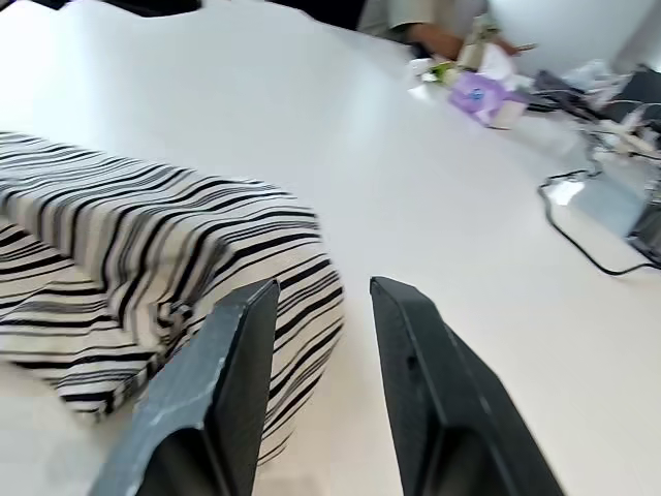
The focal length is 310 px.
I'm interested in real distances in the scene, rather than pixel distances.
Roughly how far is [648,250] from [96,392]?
67.9cm

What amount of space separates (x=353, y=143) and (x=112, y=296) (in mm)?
334

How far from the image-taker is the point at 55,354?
0.148 meters

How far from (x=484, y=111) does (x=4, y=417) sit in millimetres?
794

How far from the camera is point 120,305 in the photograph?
0.161 meters

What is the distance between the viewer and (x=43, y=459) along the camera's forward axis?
127 millimetres

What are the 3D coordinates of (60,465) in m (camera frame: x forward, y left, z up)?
(0.127, 0.111, -0.083)

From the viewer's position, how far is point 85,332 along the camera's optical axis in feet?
0.512

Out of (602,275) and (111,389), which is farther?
(602,275)

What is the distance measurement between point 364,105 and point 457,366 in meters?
0.524

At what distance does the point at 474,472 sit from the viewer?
0.051 meters

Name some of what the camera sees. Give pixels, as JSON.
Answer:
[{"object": "cable", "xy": [574, 244]}, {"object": "T-shirt", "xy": [155, 249]}]

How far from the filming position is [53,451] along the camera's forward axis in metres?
0.130

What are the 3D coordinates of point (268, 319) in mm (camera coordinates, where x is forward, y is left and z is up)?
(87, 17, -15)

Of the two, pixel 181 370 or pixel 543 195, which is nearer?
pixel 181 370

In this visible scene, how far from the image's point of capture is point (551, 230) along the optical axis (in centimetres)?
41.9

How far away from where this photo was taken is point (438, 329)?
6.7 centimetres

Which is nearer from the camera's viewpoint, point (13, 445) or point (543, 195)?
point (13, 445)
